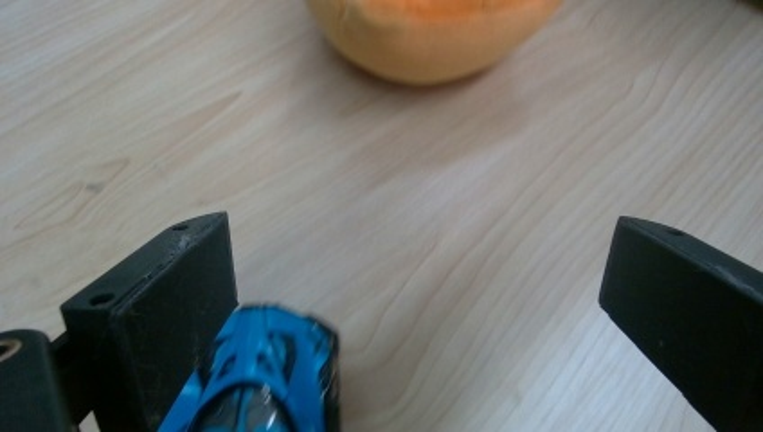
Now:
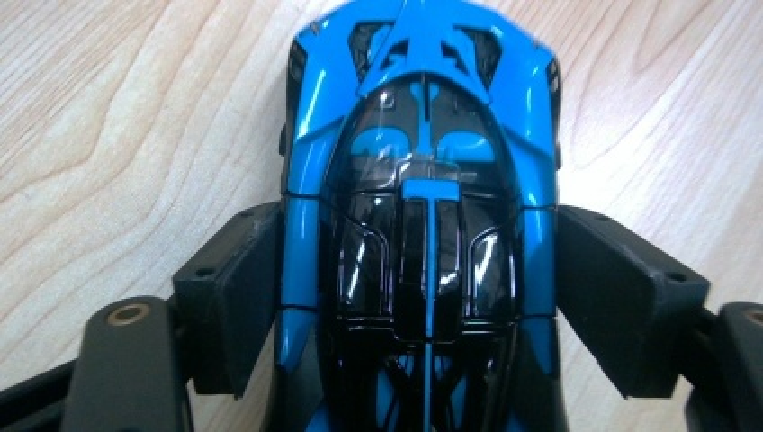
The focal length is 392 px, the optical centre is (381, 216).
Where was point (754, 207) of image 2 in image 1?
out of view
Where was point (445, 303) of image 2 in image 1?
out of view
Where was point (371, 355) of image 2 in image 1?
out of view
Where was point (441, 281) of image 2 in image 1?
out of view
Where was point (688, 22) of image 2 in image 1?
out of view
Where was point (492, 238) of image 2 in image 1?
out of view
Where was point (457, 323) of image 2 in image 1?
out of view
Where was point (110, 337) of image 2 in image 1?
on the gripper
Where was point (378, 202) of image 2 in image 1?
out of view
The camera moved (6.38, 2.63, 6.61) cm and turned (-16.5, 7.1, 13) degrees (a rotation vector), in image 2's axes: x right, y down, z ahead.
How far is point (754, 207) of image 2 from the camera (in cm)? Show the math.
In image 1: out of view, so can't triangulate
Estimated depth ≈ 11.8 cm
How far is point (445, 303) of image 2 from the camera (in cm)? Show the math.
In image 1: out of view, so can't triangulate
Estimated depth ≈ 7.3 cm
